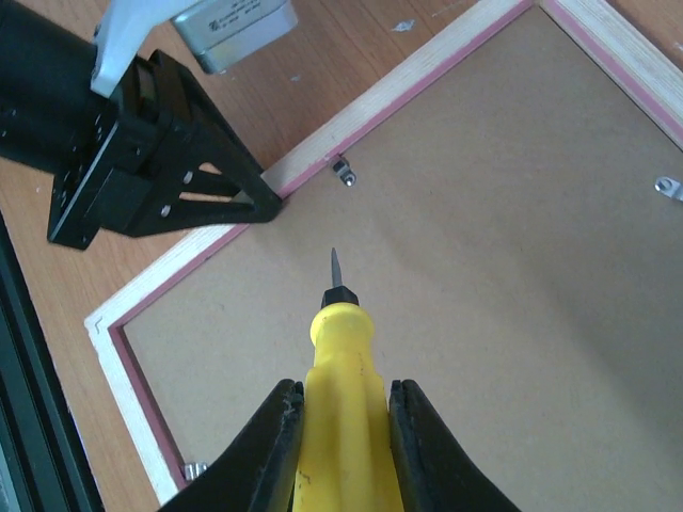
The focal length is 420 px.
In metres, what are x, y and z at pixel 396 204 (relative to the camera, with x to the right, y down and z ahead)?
(0.030, -0.027, 0.224)

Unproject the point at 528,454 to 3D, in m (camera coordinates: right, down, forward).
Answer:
(0.087, 0.094, 0.192)

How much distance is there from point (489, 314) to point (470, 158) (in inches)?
3.14

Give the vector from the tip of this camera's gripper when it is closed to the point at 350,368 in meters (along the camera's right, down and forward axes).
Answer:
(0.001, -0.004, 0.008)

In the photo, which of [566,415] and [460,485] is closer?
[460,485]

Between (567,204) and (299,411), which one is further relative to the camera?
(567,204)

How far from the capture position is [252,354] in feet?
0.791

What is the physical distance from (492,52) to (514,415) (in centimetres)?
18.4

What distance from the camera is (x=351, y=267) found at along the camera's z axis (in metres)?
0.228

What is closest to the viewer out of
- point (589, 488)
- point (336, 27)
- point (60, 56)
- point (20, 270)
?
point (60, 56)

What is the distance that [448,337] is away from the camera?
20.9cm

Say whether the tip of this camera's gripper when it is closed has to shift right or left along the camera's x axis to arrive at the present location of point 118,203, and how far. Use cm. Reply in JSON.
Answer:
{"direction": "left", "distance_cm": 8.6}

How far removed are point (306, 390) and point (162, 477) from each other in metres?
0.195

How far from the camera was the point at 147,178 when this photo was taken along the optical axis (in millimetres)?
161

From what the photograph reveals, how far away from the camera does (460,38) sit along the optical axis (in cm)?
22.2

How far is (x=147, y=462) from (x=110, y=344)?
0.075m

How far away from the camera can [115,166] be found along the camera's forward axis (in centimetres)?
14.6

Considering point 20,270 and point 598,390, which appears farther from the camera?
point 20,270

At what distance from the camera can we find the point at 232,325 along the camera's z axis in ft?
0.810

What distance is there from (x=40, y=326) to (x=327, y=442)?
0.310 metres

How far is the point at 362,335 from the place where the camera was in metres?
0.122

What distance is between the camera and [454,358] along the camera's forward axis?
20.7 cm

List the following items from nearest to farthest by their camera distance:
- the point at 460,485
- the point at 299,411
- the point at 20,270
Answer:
1. the point at 460,485
2. the point at 299,411
3. the point at 20,270

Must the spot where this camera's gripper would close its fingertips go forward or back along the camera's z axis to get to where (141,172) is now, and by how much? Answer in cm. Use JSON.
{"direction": "forward", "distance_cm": 6.7}

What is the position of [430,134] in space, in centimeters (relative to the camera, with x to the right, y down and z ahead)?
(4.8, -6.4, 22.3)

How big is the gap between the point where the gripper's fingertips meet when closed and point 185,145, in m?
0.123

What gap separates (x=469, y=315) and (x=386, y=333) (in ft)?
0.140
